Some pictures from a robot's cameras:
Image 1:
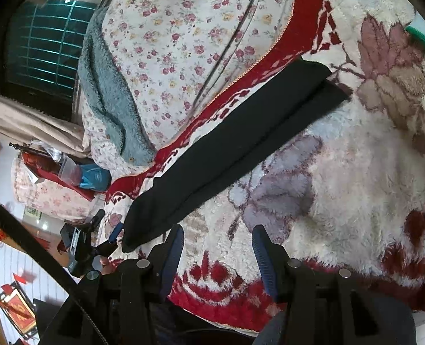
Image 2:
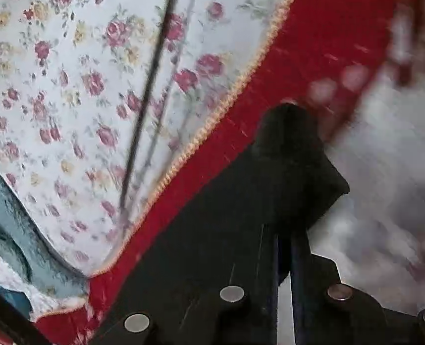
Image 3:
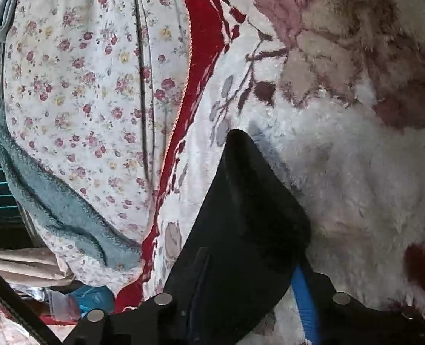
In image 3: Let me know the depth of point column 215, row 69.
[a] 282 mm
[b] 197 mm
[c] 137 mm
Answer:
[a] 282 mm
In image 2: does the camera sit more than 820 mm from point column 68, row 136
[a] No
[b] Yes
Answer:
[a] No
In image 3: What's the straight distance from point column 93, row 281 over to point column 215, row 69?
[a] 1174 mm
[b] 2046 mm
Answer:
[a] 1174 mm
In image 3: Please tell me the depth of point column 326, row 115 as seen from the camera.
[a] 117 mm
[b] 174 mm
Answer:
[a] 117 mm
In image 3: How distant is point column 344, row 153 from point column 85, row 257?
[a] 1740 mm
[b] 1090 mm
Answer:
[b] 1090 mm
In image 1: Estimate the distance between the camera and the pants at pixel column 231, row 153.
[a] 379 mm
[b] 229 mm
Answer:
[b] 229 mm
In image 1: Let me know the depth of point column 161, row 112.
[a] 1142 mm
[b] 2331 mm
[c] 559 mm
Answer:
[c] 559 mm
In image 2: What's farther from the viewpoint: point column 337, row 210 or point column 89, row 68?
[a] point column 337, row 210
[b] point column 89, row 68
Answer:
[b] point column 89, row 68
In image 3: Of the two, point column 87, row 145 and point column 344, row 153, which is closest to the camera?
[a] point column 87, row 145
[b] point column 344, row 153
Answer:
[b] point column 344, row 153
